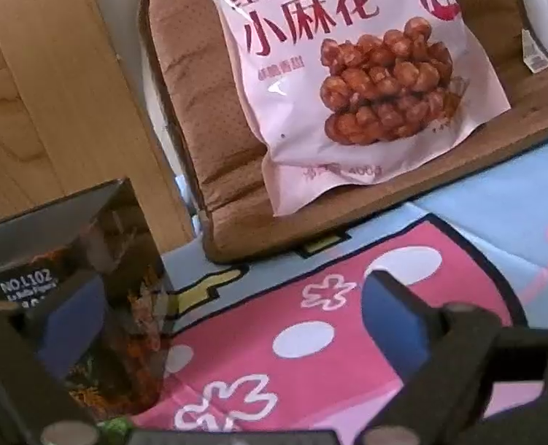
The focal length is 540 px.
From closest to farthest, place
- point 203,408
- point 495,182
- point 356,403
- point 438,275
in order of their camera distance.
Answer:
point 356,403
point 203,408
point 438,275
point 495,182

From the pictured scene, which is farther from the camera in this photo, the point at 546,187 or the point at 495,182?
the point at 495,182

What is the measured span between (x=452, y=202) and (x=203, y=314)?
0.163m

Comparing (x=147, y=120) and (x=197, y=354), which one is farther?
(x=147, y=120)

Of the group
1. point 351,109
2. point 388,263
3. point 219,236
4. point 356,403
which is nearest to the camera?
point 356,403

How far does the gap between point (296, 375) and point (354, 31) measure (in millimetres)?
235

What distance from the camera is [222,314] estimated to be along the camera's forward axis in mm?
299

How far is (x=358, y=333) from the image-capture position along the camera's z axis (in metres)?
0.238

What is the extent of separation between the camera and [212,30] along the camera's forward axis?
1.376 feet

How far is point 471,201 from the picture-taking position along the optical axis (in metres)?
0.314

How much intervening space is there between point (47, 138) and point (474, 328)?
41.5cm

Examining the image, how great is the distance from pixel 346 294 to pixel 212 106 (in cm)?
23.1

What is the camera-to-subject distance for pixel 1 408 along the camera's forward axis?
64 mm

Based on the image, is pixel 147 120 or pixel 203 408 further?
pixel 147 120

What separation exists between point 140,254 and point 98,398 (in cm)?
8.7

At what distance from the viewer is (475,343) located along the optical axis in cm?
8.4

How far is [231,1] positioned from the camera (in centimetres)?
34.9

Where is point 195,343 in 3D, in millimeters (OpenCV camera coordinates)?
(-39, 63, 276)

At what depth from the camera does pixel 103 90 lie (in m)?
0.425

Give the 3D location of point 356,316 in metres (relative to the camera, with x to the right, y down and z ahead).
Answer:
(0.039, 0.044, 0.251)

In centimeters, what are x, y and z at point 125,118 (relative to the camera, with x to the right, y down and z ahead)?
(-12.5, -8.7, 44.1)

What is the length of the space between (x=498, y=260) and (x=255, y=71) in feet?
0.698

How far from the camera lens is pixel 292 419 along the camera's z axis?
0.652 ft
